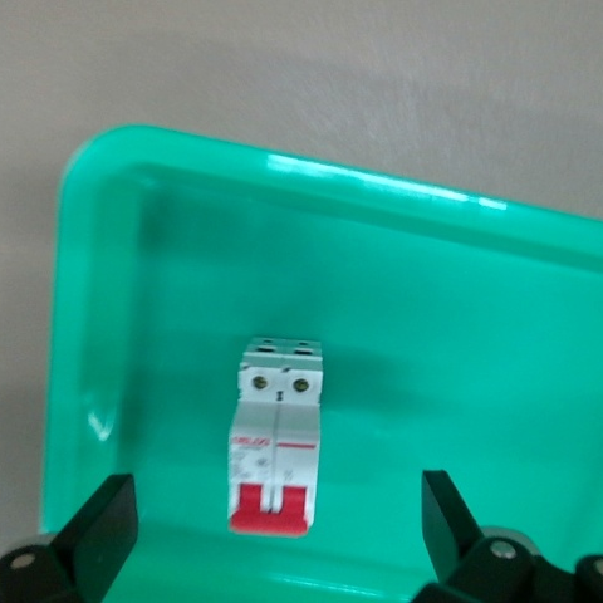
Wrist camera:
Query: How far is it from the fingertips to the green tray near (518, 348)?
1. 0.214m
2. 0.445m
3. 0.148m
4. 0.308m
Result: 3. 0.148m
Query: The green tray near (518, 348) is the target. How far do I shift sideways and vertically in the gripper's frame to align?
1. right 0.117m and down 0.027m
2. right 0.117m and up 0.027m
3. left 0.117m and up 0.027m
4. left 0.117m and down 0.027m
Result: 2. right 0.117m and up 0.027m
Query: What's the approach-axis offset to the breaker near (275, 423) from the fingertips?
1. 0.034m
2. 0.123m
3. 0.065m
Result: 1. 0.034m
